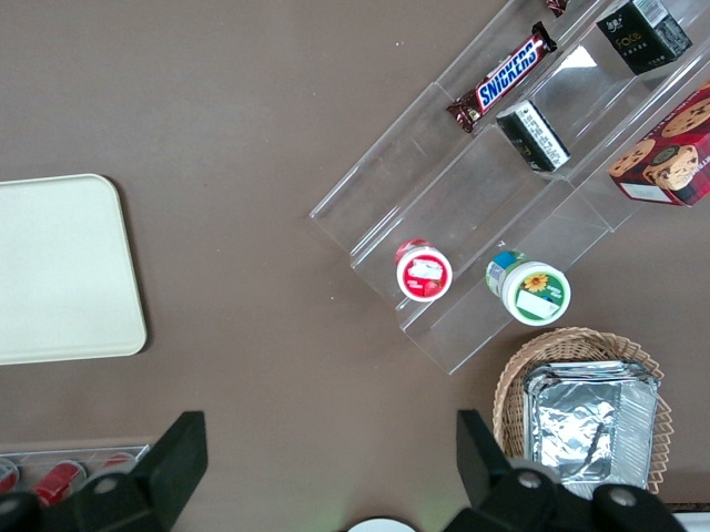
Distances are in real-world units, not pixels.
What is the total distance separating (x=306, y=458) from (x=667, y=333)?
569mm

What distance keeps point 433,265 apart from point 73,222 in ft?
1.68

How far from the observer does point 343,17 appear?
537 mm

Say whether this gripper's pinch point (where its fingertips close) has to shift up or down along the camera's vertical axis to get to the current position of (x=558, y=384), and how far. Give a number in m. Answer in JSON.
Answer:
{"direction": "down", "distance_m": 0.096}

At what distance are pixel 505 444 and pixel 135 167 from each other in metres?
0.64

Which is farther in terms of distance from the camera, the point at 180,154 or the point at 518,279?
the point at 180,154

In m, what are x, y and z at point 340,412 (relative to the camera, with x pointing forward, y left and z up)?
(0.653, 0.031, -0.224)

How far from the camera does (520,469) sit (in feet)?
0.33

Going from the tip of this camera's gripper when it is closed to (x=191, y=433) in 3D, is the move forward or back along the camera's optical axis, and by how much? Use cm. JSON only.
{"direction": "back", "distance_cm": 2.9}

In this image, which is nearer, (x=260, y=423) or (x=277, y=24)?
(x=277, y=24)

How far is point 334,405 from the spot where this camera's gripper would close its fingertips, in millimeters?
521

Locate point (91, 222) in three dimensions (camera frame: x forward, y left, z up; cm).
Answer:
(59.9, 38.0, 6.3)

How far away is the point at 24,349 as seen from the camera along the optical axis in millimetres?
642

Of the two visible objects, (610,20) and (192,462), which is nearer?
(192,462)

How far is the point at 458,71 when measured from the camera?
1.788 feet

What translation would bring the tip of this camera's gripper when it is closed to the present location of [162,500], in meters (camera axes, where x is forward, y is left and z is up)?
(-0.047, 0.041, -0.007)

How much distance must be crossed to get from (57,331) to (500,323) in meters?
0.63

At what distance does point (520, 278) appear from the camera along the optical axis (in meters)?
0.36

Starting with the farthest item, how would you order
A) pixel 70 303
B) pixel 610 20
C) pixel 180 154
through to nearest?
pixel 70 303, pixel 180 154, pixel 610 20

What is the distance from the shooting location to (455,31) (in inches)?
21.09

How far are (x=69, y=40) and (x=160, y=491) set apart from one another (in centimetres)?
65.5

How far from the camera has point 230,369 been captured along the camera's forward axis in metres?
0.64

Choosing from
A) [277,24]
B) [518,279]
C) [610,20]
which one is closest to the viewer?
[518,279]

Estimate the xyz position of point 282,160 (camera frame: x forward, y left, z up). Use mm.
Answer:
(576, 105, 144)

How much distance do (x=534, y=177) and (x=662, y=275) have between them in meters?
0.24

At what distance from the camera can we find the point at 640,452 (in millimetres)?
568

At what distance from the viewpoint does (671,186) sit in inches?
13.62
